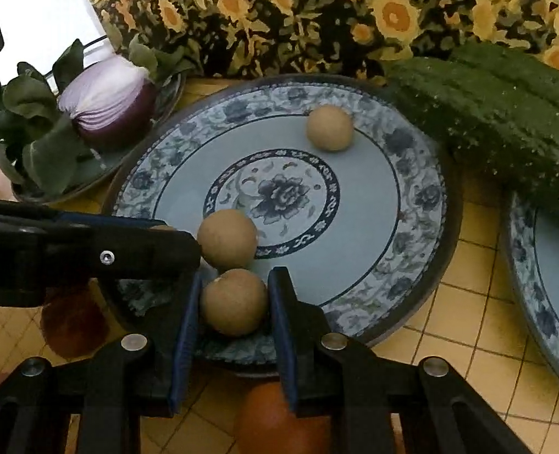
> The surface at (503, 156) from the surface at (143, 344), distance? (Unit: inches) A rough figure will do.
5 in
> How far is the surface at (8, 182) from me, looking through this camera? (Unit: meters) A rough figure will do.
0.26 m
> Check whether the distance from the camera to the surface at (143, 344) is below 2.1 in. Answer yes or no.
no
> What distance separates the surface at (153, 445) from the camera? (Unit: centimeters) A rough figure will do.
11 cm
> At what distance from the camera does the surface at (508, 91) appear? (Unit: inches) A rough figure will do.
4 in
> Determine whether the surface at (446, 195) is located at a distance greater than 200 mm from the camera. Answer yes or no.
no
